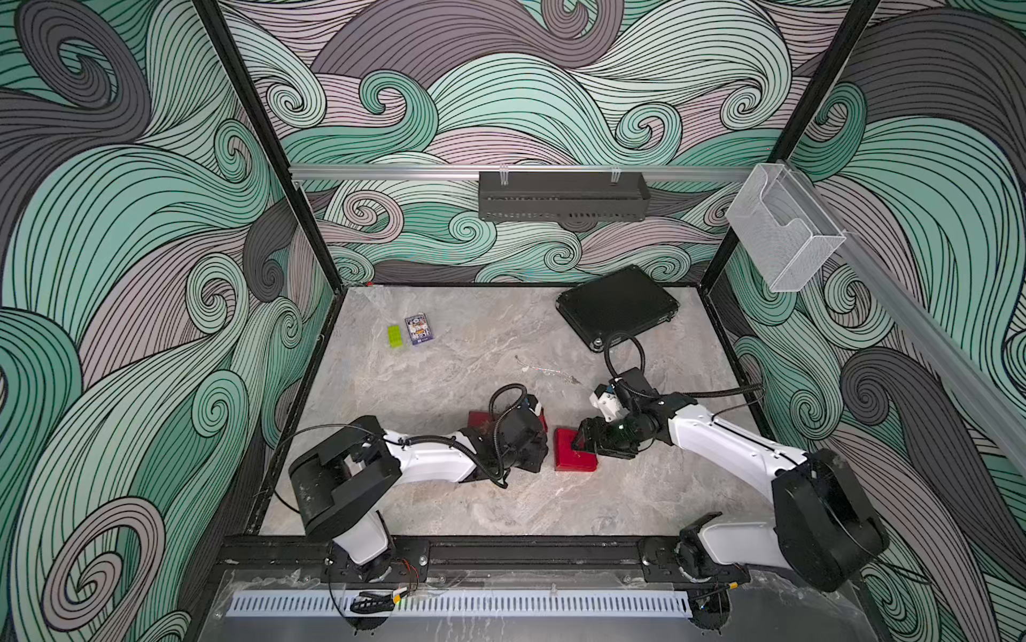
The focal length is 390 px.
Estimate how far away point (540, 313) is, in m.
1.169
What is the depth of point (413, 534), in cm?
77.5
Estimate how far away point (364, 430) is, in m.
0.465
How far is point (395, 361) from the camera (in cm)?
105.5
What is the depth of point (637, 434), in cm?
71.4
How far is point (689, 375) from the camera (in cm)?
102.7
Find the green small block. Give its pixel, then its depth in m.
(395, 337), 1.087 m
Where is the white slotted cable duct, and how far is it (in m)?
(554, 603), 0.709 m
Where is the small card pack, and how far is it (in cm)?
(419, 328), 110.4 cm
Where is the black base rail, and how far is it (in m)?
(651, 560), 0.733 m
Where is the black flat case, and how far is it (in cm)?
(606, 321), 108.4 cm
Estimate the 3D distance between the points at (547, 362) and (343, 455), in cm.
66.5
